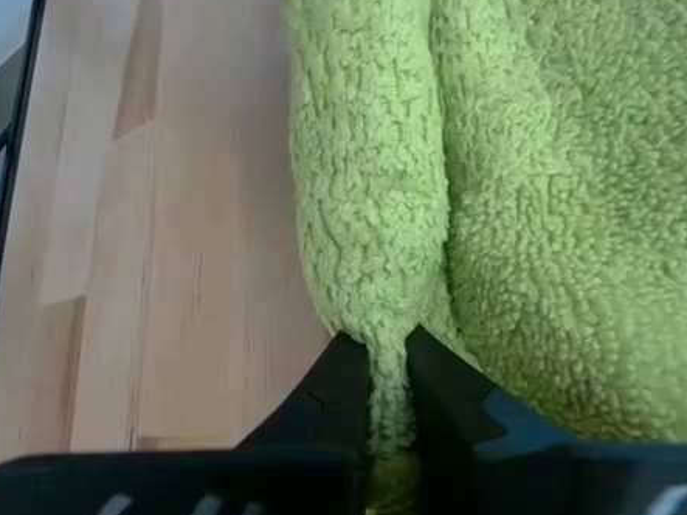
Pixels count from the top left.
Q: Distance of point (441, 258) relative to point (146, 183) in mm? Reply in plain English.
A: The distance of point (146, 183) from point (441, 258) is about 123 mm.
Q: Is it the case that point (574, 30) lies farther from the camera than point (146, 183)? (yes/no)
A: No.
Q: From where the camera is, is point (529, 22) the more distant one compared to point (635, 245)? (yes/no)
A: Yes.
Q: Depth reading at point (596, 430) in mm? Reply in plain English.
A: The distance from the camera to point (596, 430) comes out to 92 mm.
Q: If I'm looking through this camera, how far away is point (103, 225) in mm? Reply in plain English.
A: From where the picture was taken, point (103, 225) is about 199 mm away.
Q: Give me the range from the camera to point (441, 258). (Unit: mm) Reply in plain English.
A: Along the camera's viewing axis, point (441, 258) is 114 mm out.
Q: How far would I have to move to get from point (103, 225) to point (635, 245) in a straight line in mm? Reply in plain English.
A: From point (103, 225) to point (635, 245) it is 183 mm.
